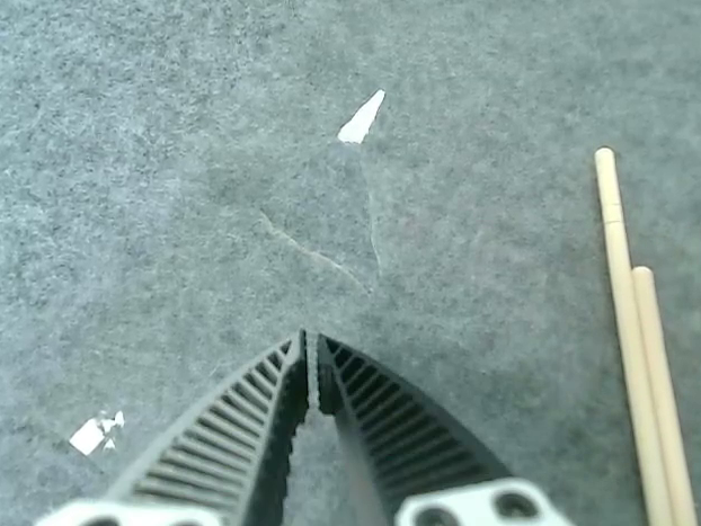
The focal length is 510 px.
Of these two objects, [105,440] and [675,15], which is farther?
[675,15]

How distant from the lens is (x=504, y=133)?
0.574 ft

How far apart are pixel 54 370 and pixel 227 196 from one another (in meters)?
0.07

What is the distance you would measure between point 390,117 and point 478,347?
0.08m

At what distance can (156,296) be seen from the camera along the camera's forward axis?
16.2cm

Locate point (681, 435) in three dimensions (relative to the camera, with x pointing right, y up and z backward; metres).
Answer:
(0.094, -0.049, -0.145)

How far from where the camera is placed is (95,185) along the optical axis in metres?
0.17

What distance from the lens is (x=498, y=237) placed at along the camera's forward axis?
16.5cm

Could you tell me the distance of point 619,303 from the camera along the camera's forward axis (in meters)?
0.15

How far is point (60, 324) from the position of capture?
0.16m

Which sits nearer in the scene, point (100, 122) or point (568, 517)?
point (568, 517)

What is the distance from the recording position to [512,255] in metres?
0.16

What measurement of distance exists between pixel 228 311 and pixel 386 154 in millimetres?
74

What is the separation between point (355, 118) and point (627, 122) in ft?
0.30

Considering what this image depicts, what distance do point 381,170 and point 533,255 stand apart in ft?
0.19

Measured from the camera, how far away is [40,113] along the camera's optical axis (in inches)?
7.23

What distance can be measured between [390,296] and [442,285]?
0.055 feet

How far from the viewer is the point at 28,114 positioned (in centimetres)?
18.4

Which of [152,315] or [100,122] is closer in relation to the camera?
[152,315]

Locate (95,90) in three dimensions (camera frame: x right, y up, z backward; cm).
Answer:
(-9.3, 6.3, -18.6)

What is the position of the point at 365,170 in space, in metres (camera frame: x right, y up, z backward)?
(0.005, 0.031, -0.173)
